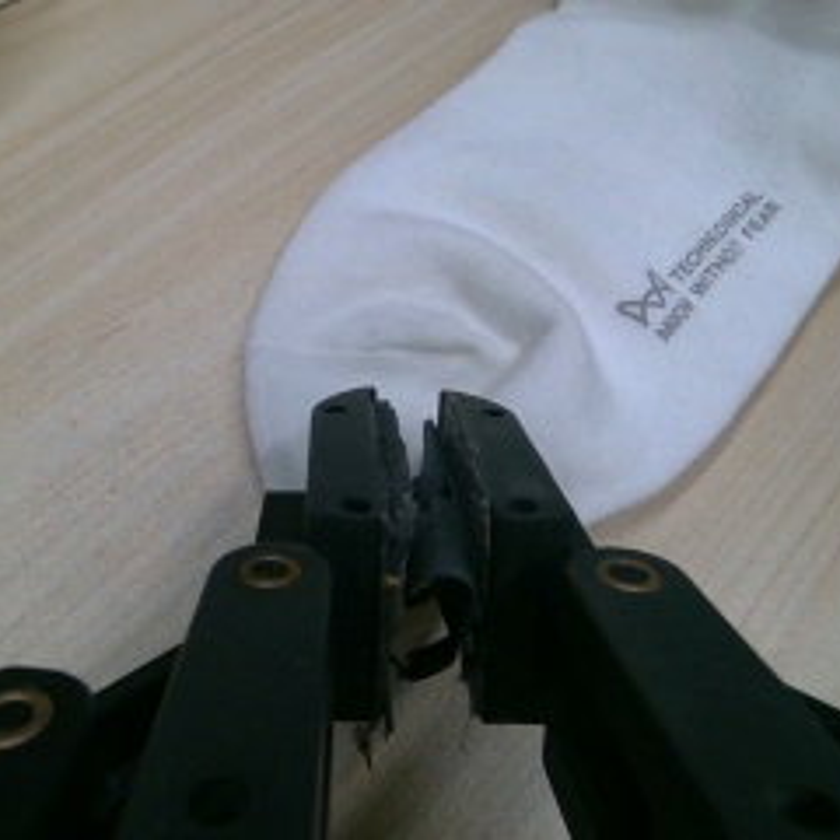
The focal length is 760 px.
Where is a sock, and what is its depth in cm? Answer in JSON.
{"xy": [568, 257], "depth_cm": 13.5}
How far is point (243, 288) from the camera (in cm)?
13.2
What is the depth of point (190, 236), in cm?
13.7
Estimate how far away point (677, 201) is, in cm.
14.5
